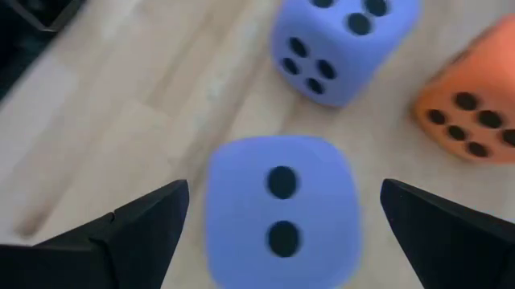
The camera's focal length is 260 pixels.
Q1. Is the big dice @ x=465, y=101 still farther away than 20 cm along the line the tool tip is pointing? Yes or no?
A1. No

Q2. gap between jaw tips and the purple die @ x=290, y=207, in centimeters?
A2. 1.9

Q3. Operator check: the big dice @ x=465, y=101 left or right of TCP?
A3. right

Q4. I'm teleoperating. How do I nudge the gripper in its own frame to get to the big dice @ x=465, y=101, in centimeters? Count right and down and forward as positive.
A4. (12.8, -2.3, 7.8)

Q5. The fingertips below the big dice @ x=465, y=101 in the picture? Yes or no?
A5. Yes

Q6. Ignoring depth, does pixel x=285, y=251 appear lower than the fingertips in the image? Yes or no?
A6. Yes

